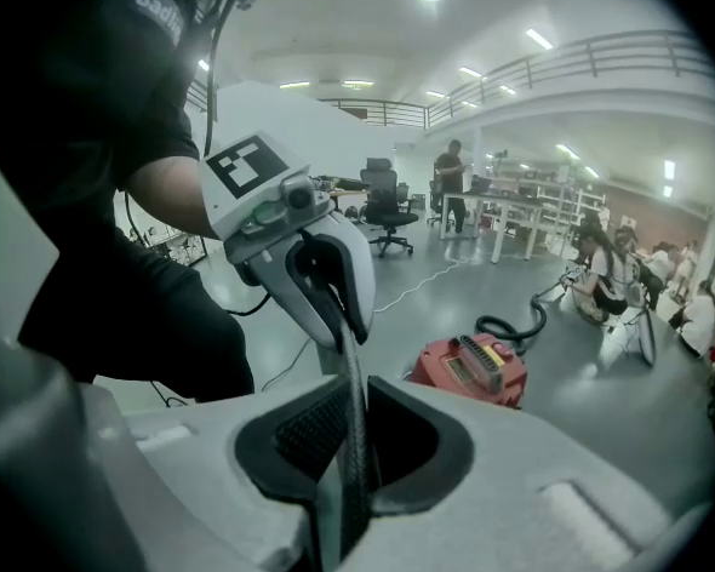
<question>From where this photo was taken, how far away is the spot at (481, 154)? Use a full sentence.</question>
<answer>The range from the camera to the spot at (481, 154) is 2.621 metres.</answer>
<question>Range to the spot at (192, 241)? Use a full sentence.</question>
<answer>The spot at (192, 241) has a depth from the camera of 2.174 metres.</answer>
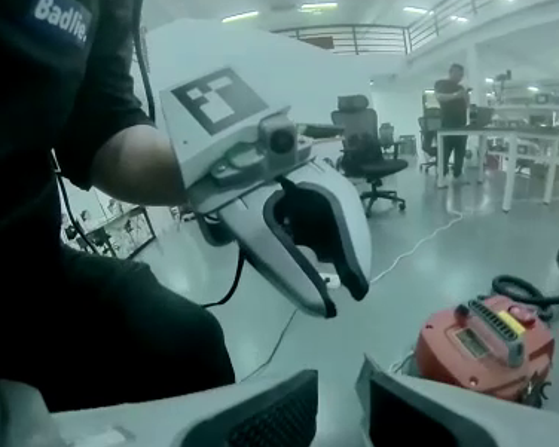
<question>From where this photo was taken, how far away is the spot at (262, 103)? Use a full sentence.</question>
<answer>The range from the camera to the spot at (262, 103) is 0.168 metres.</answer>
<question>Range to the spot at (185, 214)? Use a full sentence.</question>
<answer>The spot at (185, 214) has a depth from the camera of 3.284 metres.</answer>
